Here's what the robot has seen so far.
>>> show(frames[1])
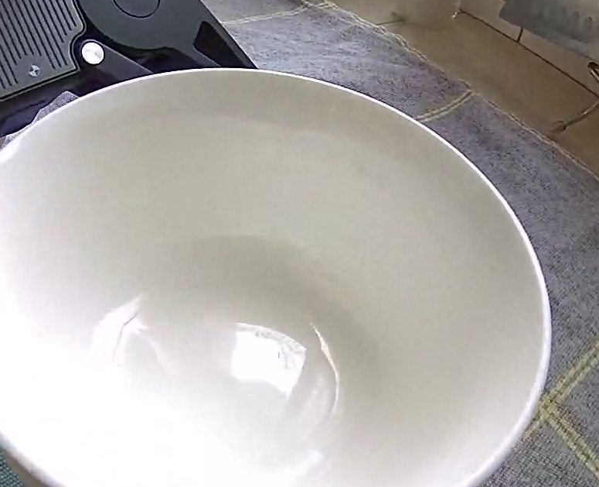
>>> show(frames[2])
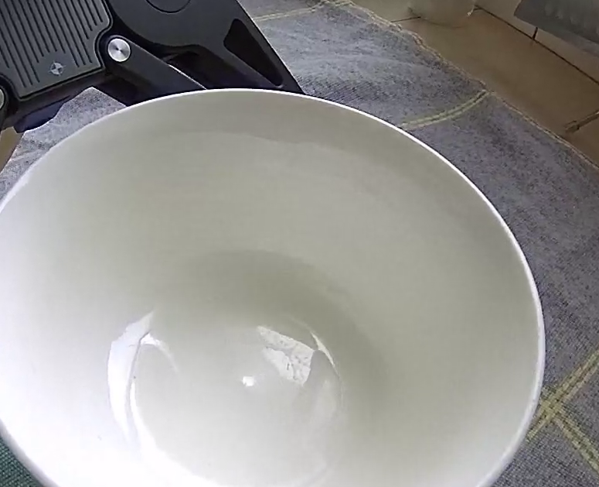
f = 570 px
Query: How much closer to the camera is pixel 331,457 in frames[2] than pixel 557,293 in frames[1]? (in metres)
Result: 0.112
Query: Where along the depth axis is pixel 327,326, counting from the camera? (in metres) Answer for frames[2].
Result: 0.138
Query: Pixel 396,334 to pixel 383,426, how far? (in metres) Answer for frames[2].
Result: 0.021
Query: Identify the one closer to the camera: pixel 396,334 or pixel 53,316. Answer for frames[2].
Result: pixel 53,316
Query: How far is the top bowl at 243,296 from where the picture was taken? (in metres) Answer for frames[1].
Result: 0.138
